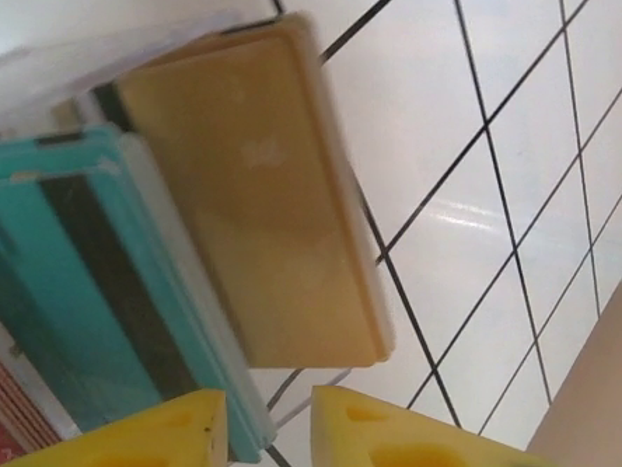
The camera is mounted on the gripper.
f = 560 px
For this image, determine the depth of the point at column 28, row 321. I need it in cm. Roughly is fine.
12 centimetres
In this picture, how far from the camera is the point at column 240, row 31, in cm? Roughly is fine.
10 centimetres
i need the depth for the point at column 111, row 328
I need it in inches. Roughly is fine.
5 inches
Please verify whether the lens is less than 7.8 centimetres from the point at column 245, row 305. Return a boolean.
False
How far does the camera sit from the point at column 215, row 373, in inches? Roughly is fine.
5 inches
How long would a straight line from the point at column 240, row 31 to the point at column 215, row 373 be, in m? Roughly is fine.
0.07 metres
